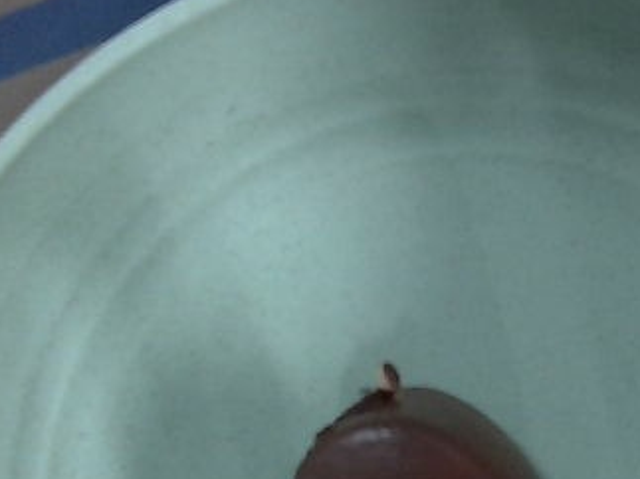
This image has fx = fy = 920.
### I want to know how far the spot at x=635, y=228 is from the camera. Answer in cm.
15.2cm

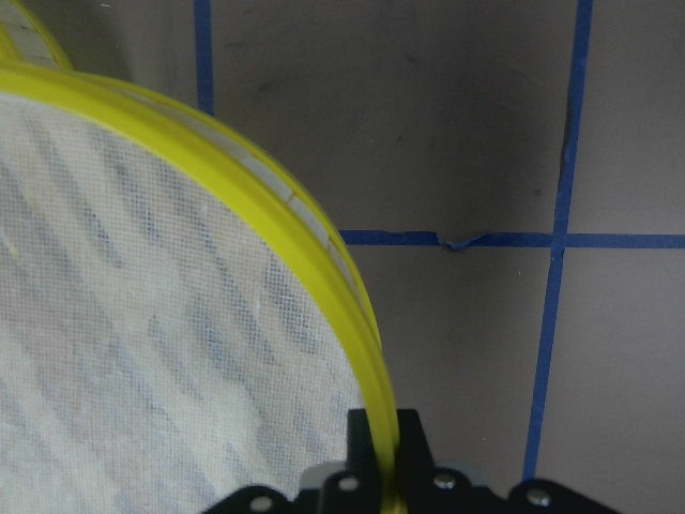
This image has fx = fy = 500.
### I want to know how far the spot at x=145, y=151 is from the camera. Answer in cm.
13.8cm

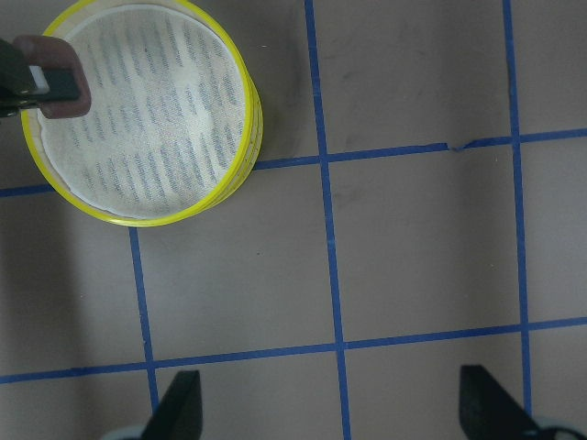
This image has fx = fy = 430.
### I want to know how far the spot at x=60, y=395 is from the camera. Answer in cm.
54.9cm

